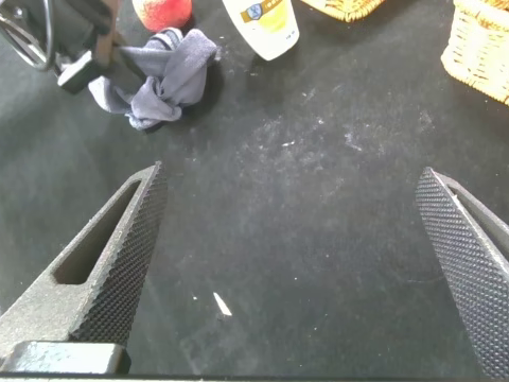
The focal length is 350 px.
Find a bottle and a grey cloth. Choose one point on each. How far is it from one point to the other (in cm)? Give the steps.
Bottle: at (264, 20), depth: about 32.9 cm
Grey cloth: at (175, 57), depth: about 34.9 cm
Gap across the image: about 9.5 cm
Depth gap = 34.9 - 32.9 = 2.0 cm
Straight-line distance = sqrt(gap across the image^2 + depth gap^2) = sqrt(9.5^2 + 2.0^2) = 9.7 cm
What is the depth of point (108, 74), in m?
0.324
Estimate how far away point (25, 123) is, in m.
0.459
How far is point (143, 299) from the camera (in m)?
0.293
